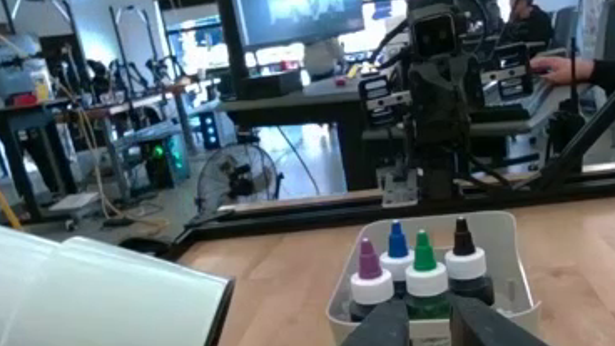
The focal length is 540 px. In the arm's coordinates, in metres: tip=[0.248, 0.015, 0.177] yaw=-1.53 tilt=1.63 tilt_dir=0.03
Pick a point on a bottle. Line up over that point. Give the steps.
Bottle: pixel (467, 264)
Going straight down, the gripper lands: below the picture
Error right in the picture ≈ 0.041 m
Error up in the picture ≈ 0.243 m
Picture right, in the arm's axes = (cos(yaw), sin(yaw)) = (cos(-1.53), sin(-1.53)) = (0.041, -0.999)
Picture up, in the arm's axes = (-sin(yaw), cos(yaw)) = (0.999, 0.041)
Move = error right · picture right + error up · picture up = 0.041 · (0.041, -0.999) + 0.243 · (0.999, 0.041) = (0.244, -0.031) m
Target = tip + move = (0.248, 0.015) + (0.244, -0.031) = (0.492, -0.016) m
Distance to move = √(0.244² + (-0.031)²) = 0.246 m
Lined up before moving (within 0.02 m)? 0.246 ≥ 0.02, so no
